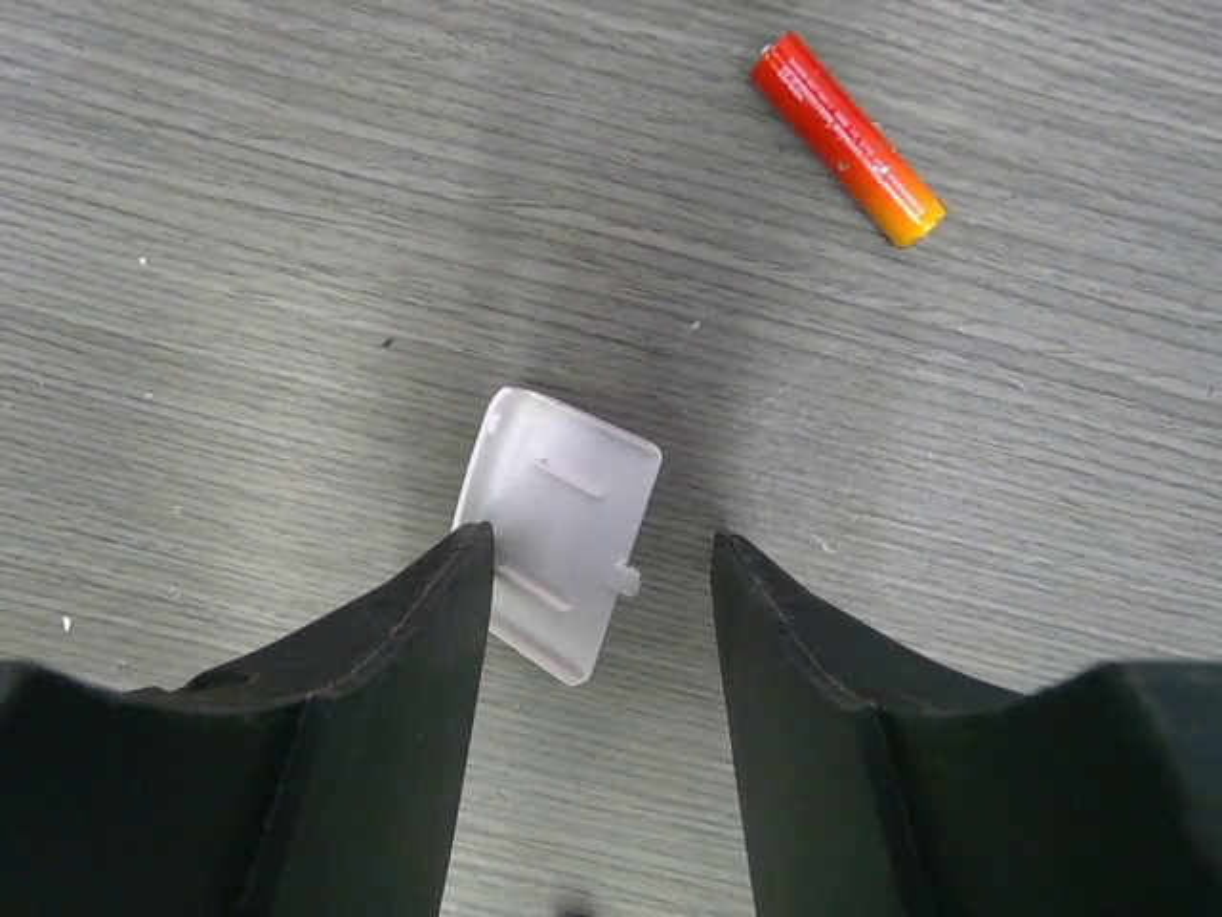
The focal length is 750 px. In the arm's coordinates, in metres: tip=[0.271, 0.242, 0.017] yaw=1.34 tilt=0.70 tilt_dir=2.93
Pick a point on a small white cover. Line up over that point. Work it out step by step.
Small white cover: at (562, 478)
Where the gripper would land: (599, 547)
Error right in the image ≈ -0.007 m
Error up in the image ≈ 0.015 m
Image right, in the arm's axes = (cos(yaw), sin(yaw)) = (cos(1.34), sin(1.34)) = (0.229, 0.973)
Image up, in the arm's axes = (-sin(yaw), cos(yaw)) = (-0.973, 0.229)
Move = error right * image right + error up * image up = -0.007 * (0.229, 0.973) + 0.015 * (-0.973, 0.229) = (-0.016, -0.003) m
Target = tip + move = (0.271, 0.242) + (-0.016, -0.003) = (0.255, 0.239) m
Length of the move = sqrt((-0.016)^2 + (-0.003)^2) = 0.016 m
Lined up already (within 0.02 m)? 0.016 < 0.02, so yes
